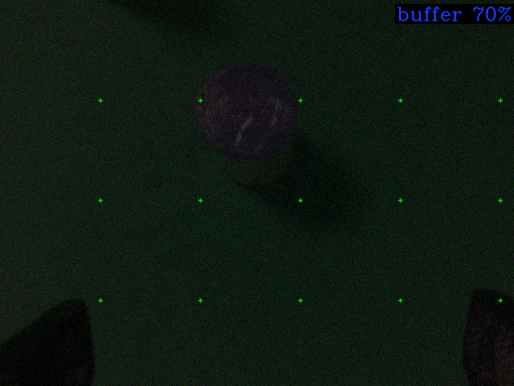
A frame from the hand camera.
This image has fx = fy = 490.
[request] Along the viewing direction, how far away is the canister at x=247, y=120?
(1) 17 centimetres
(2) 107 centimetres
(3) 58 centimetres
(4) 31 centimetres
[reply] 4
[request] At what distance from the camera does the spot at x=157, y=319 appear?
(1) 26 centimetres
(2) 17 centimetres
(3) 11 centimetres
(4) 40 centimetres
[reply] 4
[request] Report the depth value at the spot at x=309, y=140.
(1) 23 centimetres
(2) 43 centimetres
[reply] 2
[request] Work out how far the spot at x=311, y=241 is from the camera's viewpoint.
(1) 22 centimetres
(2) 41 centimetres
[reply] 2
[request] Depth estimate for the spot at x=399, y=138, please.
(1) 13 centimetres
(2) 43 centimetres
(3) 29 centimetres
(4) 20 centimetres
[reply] 2
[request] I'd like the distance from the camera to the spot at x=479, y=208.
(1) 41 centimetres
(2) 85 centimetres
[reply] 1
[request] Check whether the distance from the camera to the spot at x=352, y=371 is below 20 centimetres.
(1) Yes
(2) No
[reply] 2
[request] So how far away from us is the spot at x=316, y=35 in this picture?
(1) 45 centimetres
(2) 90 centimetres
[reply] 1
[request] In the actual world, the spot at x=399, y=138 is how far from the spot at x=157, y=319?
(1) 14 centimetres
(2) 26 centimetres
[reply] 2
